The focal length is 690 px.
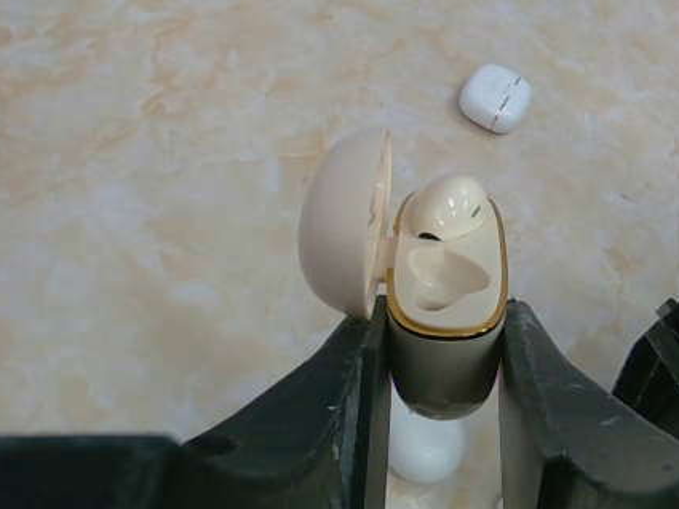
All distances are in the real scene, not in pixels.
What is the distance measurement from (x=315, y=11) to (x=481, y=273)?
415 mm

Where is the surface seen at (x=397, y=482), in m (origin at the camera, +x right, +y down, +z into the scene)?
(0.028, 0.106, 0.324)

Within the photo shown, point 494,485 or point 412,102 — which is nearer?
point 494,485

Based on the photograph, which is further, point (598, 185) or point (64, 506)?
point (598, 185)

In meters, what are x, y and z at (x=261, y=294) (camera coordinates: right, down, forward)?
(-0.039, 0.020, 0.366)

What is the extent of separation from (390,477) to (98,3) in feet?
1.124

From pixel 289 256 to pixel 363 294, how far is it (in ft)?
0.860

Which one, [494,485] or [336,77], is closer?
[494,485]

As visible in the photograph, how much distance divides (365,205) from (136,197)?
28.8 centimetres

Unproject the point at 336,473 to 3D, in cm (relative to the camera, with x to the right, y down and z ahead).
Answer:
(0.0, 2.3, 7.5)

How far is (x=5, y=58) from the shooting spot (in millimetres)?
418

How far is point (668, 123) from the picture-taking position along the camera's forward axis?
51.5 cm

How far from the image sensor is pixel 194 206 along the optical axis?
1.271ft

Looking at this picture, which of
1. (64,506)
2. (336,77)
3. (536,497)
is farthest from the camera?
(336,77)

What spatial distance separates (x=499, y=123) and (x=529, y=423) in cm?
39.6

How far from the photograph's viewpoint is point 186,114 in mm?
421

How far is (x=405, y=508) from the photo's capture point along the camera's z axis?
31.9 cm

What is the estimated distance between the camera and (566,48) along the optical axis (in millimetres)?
540

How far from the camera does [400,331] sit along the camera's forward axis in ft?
0.401

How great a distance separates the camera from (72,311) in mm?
343

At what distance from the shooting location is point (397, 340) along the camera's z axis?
0.409 feet

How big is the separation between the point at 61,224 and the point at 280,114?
142 millimetres

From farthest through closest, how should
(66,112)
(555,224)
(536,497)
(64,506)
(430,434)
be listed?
1. (555,224)
2. (66,112)
3. (430,434)
4. (536,497)
5. (64,506)
